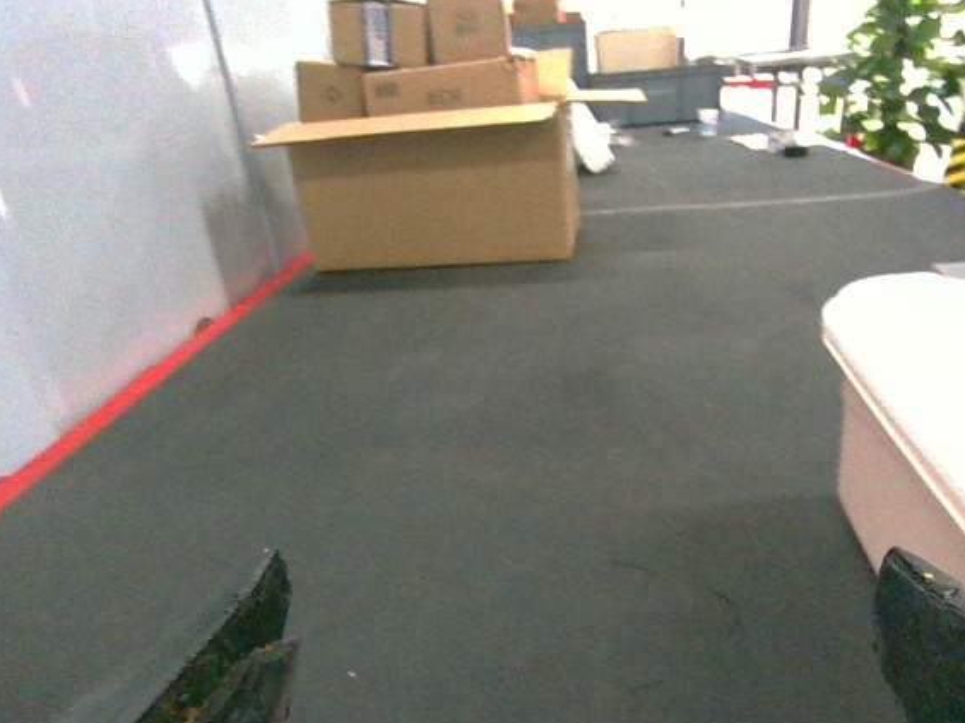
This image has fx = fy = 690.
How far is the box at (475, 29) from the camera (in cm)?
112.7
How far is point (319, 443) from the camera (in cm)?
68.5
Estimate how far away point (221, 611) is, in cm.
8.5
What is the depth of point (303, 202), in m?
1.161
